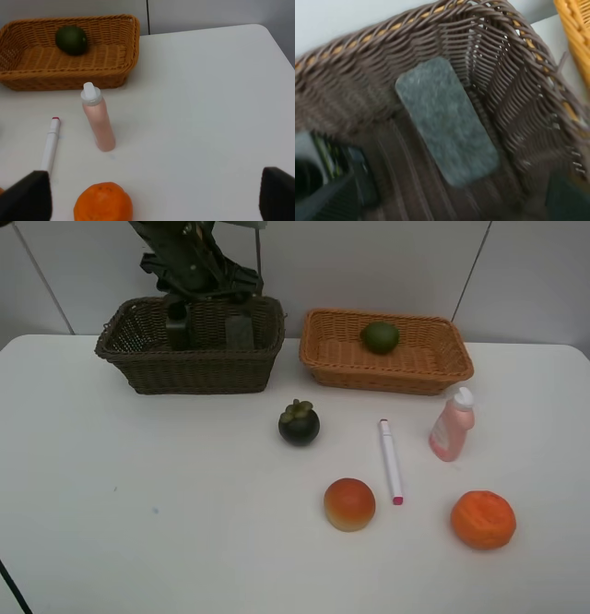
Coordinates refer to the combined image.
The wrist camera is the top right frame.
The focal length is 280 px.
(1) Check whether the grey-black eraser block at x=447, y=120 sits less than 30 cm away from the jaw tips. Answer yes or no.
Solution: yes
